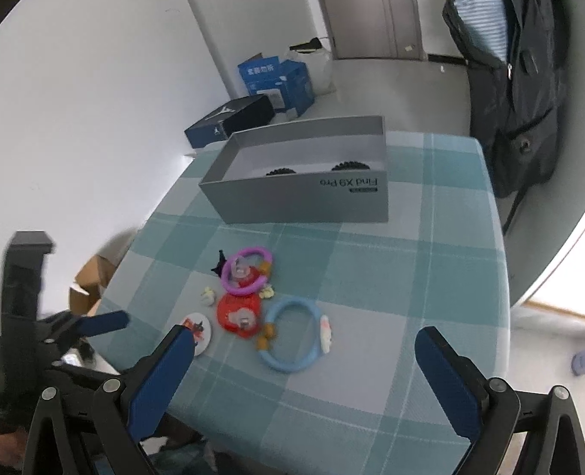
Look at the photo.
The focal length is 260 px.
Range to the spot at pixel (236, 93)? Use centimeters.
131.4
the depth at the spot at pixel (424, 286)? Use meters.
0.188
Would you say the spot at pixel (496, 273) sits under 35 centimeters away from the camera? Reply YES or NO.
YES
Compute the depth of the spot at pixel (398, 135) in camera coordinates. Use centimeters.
31.5
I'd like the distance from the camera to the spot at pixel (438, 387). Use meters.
0.074
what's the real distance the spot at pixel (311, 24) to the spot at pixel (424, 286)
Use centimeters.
248.8
